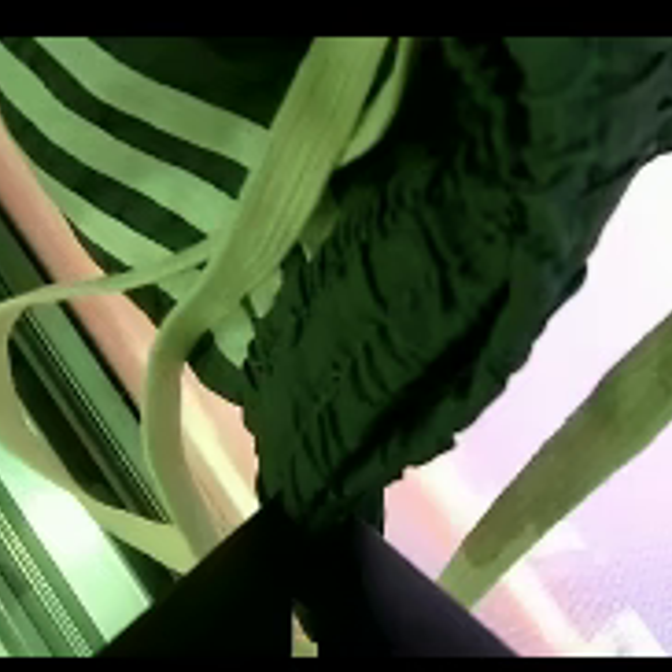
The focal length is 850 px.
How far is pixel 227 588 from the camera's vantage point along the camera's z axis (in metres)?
0.116

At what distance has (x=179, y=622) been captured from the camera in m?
0.107

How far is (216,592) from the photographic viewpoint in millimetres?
114

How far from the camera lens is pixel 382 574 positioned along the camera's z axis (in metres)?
0.124

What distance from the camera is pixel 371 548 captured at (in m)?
0.134

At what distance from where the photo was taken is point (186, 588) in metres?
0.115

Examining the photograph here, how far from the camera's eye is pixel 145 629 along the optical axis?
105mm

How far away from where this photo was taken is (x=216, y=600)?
11.2 centimetres
